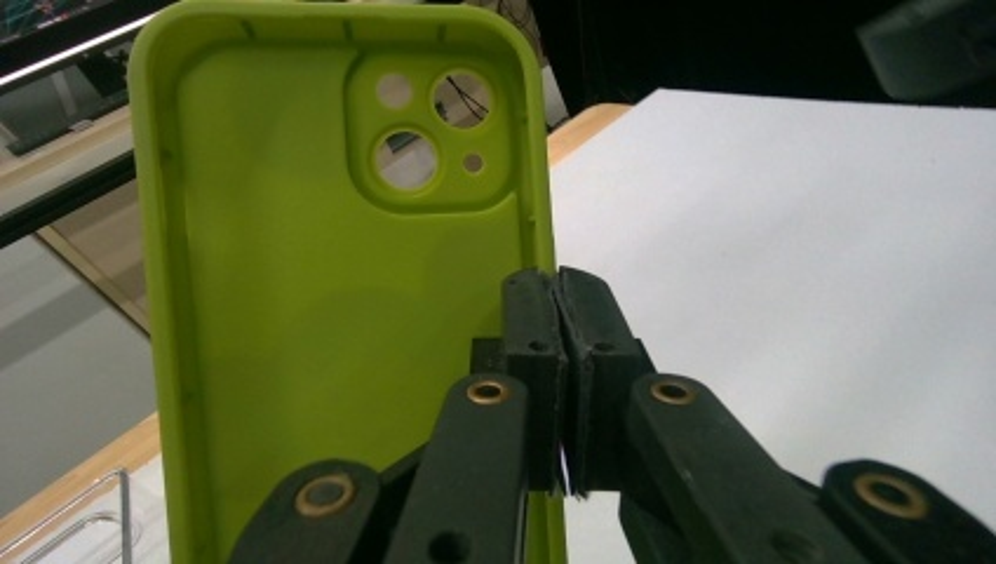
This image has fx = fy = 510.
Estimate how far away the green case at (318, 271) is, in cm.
9.3
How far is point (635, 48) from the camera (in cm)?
143.5
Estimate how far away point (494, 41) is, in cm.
10.1
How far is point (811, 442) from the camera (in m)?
0.23
